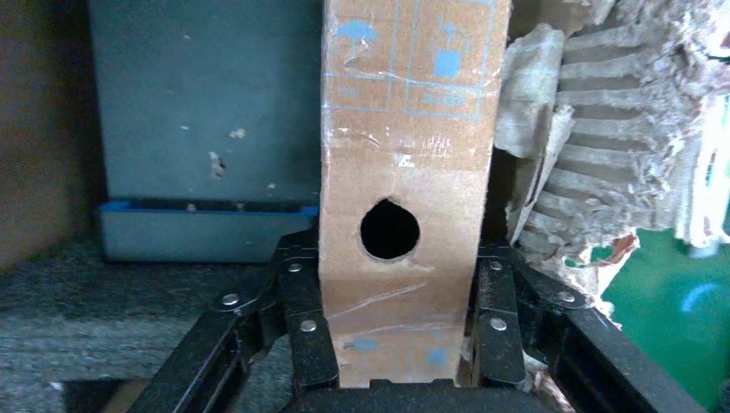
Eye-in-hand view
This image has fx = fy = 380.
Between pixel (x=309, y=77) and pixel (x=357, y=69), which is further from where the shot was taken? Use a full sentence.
Looking at pixel (x=357, y=69) and pixel (x=309, y=77), the one further back is pixel (x=309, y=77).
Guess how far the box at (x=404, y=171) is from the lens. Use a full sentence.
The distance between the camera and the box at (x=404, y=171) comes out to 107 millimetres.
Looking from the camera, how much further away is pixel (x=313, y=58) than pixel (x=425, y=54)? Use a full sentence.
Subtracting the depth of pixel (x=425, y=54) from that of pixel (x=313, y=58) gives 123 millimetres.
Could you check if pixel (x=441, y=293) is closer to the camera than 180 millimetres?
Yes.
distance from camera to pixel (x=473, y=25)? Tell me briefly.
The photo places pixel (x=473, y=25) at a depth of 99 millimetres.
